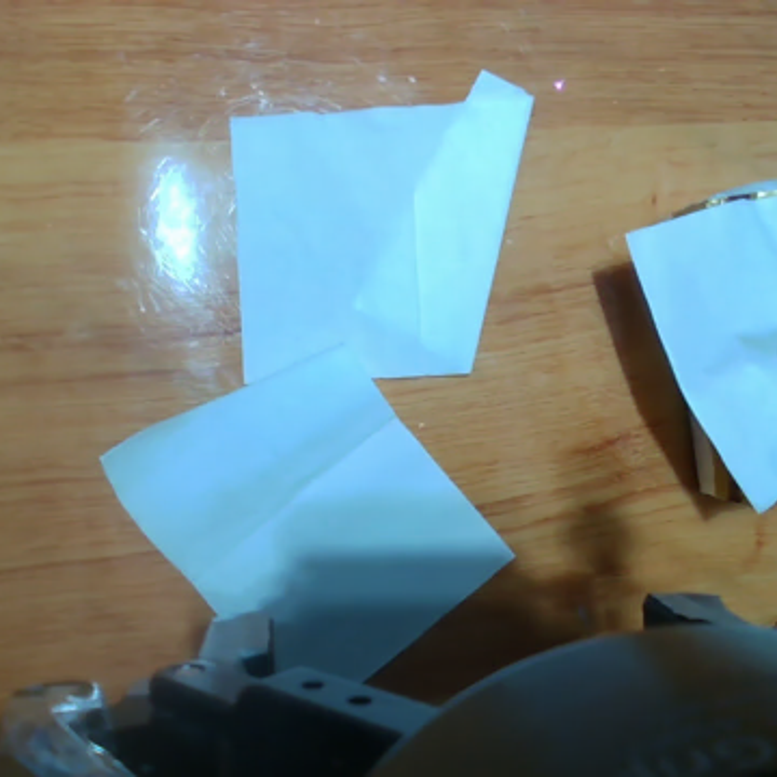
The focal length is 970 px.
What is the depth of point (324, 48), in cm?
42.2
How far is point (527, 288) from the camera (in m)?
0.425
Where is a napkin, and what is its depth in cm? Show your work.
Pixel: (376, 186)
Edges: (380, 108), (396, 375)
Size in pixels = sqrt((396 - 380)**2 + (375 - 108)**2) = 267 px
True size ~ 11.6 cm
Depth = focal length * true size / size in pixels = 970 * 11.6 / 267 = 42.1 cm
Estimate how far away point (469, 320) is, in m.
0.424
